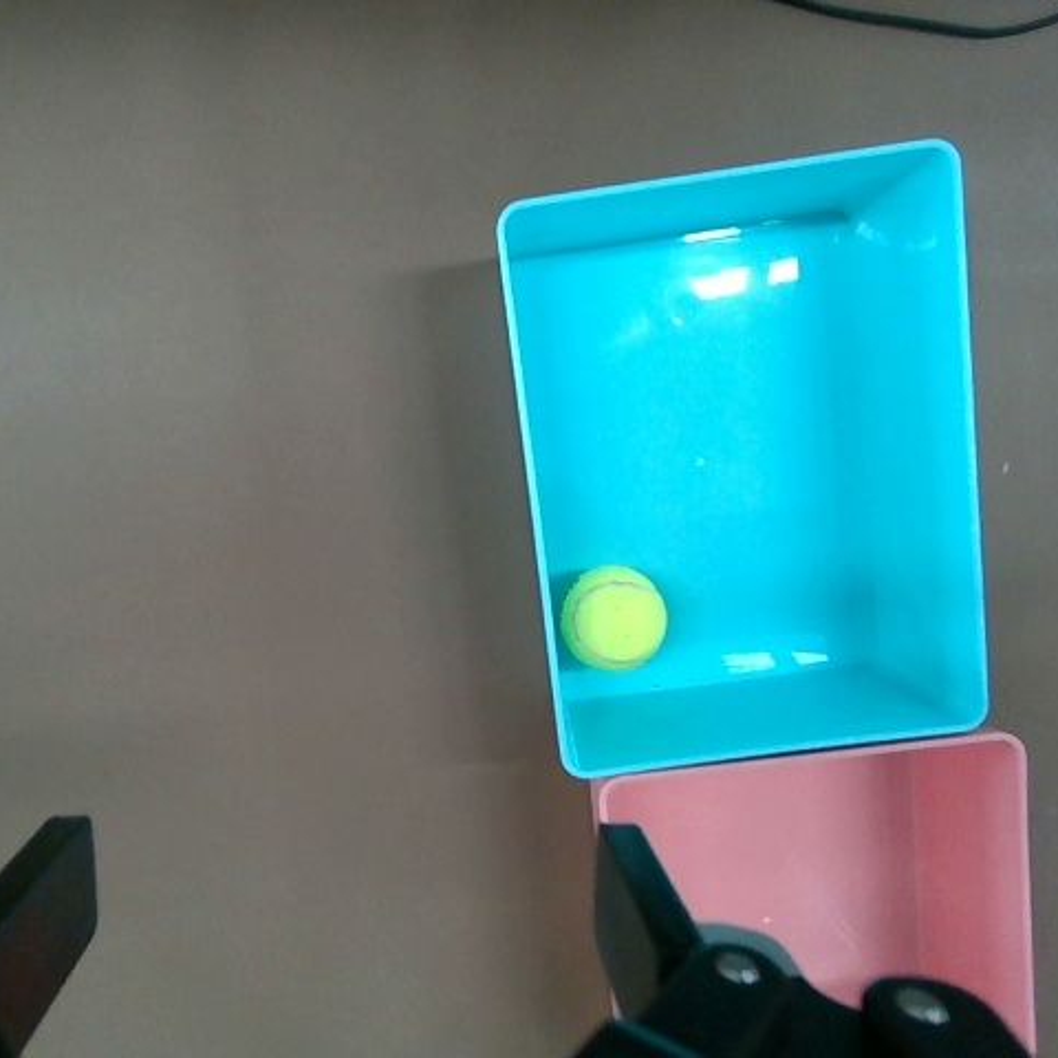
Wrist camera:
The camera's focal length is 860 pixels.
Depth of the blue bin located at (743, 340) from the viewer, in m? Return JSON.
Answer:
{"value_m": 0.539}
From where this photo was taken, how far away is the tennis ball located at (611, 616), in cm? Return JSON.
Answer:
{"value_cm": 51.2}
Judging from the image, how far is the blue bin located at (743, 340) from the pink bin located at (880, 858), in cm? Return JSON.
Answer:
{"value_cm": 36.7}
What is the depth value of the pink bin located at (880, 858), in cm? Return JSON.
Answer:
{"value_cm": 58.3}
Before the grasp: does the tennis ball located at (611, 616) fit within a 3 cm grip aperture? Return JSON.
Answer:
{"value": false}
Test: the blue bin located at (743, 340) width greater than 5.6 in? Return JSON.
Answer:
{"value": true}
